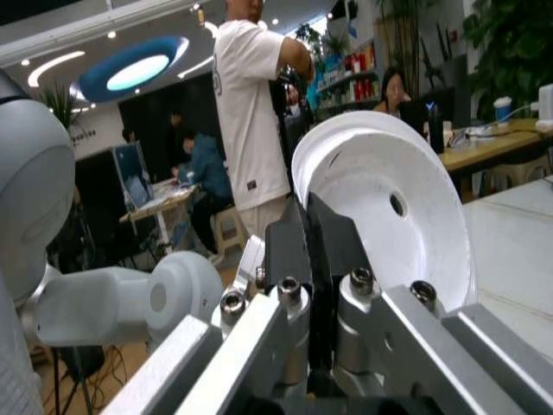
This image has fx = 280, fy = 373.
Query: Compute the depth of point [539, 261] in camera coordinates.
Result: 0.61 m.
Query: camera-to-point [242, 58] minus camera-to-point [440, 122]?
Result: -0.35 m.
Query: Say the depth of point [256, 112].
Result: 1.32 m.
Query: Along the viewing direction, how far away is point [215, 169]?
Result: 3.16 m.
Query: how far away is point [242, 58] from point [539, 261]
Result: 1.10 m.
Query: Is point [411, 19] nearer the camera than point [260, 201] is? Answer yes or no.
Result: No.
